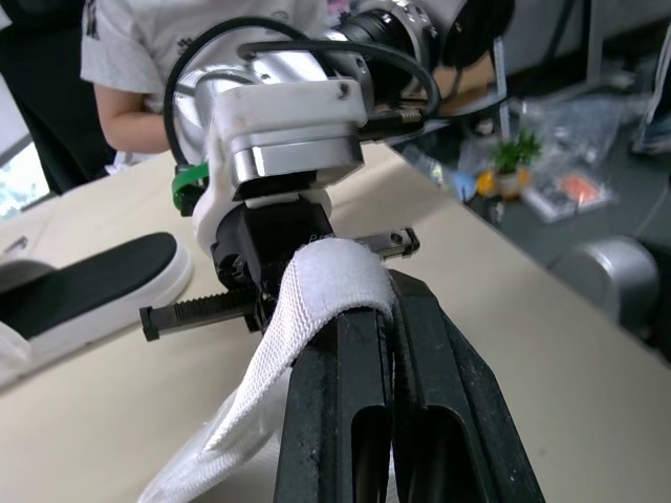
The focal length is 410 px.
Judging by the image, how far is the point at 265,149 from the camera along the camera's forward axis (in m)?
0.124

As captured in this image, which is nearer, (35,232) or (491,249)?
(491,249)

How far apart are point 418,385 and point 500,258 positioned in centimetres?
18.7

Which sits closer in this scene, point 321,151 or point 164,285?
point 321,151

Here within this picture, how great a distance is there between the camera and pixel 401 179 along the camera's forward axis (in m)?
0.329

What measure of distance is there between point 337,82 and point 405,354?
0.310ft

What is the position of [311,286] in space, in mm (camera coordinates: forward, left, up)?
(75, 5, -6)

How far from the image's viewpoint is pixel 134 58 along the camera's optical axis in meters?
0.805

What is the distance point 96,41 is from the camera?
78.5 centimetres

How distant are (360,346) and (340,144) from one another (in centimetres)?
8.1

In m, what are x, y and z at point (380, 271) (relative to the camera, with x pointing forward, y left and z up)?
(0.082, -0.008, -0.004)

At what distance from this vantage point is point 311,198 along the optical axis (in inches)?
6.88

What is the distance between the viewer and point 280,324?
0.076 meters

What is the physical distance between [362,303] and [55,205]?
0.569 m

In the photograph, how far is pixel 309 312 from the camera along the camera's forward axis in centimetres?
7.1

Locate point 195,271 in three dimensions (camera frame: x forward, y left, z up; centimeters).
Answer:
(31.9, 11.0, -1.4)

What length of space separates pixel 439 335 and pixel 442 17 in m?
0.255

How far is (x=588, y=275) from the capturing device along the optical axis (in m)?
0.352

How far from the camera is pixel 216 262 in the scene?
0.583 feet

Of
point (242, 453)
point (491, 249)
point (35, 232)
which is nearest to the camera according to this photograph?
point (242, 453)

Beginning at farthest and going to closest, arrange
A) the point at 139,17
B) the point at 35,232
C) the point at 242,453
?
1. the point at 139,17
2. the point at 35,232
3. the point at 242,453

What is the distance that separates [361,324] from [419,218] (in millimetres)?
220

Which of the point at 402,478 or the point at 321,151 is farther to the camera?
the point at 321,151
